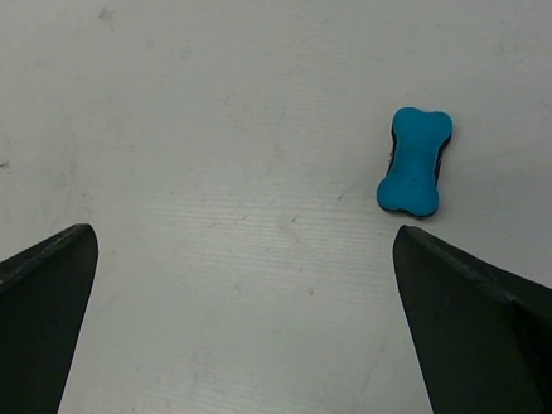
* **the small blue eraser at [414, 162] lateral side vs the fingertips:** right
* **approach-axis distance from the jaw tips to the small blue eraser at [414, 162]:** 13 cm
